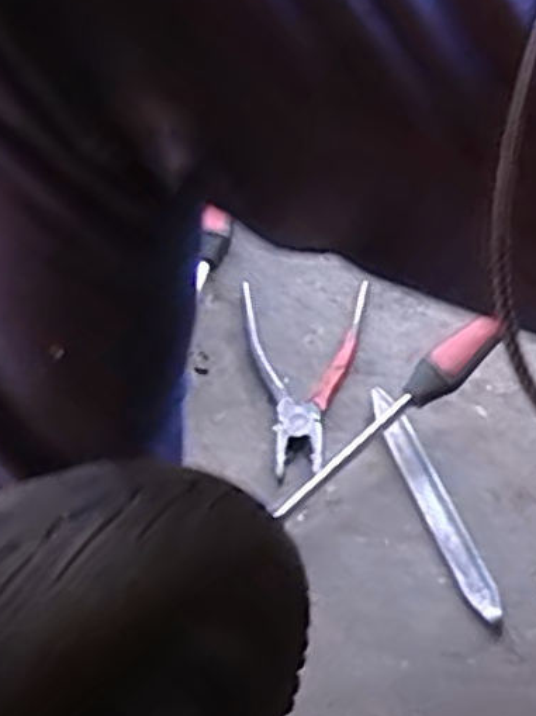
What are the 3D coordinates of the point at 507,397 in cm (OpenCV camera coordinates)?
(17.3, 2.9, 66.5)

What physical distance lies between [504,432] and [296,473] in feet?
0.496

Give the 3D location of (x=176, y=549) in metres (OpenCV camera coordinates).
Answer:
(-0.030, 0.062, 0.301)

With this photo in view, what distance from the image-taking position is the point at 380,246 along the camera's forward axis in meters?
0.327

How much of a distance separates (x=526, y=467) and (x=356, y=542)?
13.2cm

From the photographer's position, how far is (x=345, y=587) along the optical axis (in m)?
0.587

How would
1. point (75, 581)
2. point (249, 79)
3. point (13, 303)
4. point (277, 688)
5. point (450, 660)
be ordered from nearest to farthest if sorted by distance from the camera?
point (75, 581) < point (249, 79) < point (13, 303) < point (277, 688) < point (450, 660)

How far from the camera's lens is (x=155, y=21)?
286 mm

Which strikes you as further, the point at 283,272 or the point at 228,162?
the point at 283,272

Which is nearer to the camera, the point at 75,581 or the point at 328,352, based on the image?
the point at 75,581

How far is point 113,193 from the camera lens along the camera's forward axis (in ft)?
0.991

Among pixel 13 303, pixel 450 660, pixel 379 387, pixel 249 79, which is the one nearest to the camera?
pixel 249 79

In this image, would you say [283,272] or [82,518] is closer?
[82,518]

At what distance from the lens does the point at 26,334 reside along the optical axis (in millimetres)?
354

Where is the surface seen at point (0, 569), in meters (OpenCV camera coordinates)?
(-0.070, 0.056, 0.245)

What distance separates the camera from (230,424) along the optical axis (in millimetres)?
677

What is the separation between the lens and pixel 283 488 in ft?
2.095

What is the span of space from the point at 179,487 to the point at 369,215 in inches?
4.41

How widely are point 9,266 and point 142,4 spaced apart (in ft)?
0.349

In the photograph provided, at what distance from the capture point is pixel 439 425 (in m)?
0.653

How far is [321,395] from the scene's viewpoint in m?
0.674

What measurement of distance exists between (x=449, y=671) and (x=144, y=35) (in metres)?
0.422
